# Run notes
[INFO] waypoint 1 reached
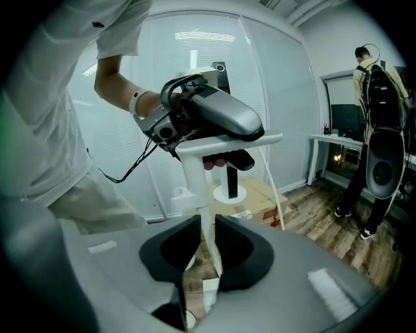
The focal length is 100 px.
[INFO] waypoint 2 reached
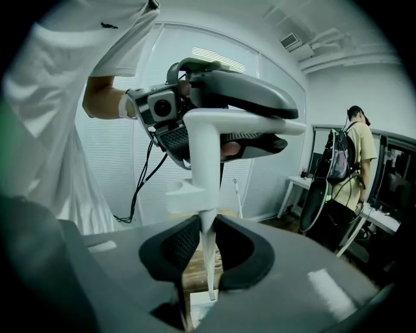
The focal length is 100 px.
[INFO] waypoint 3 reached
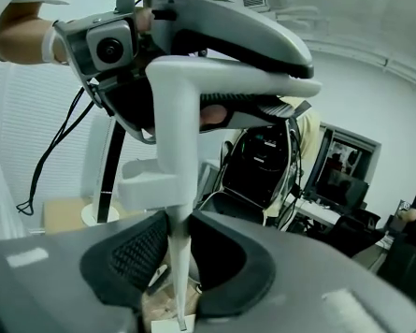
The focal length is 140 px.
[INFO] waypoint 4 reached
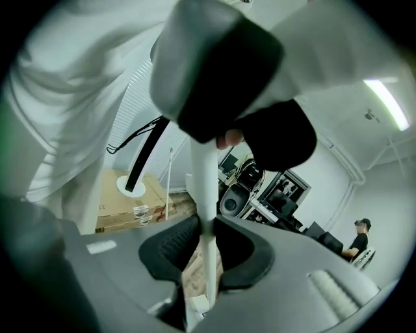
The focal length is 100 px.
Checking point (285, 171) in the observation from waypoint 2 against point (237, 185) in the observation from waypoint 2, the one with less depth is point (237, 185) in the observation from waypoint 2.
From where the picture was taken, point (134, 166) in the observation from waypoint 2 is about 77.7 cm away.
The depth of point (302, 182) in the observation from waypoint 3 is 205.8 cm.
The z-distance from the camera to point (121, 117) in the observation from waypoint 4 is 53.5 cm.
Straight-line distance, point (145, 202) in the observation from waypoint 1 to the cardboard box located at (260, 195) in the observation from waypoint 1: 110.3 cm.
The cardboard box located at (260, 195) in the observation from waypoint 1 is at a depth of 63.9 cm.
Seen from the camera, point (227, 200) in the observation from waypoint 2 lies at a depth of 110.9 cm.
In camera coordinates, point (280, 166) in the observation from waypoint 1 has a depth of 101.9 cm.
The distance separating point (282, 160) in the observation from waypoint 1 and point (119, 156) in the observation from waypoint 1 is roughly 176.3 cm.
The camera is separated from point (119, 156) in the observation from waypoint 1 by 75.6 cm.
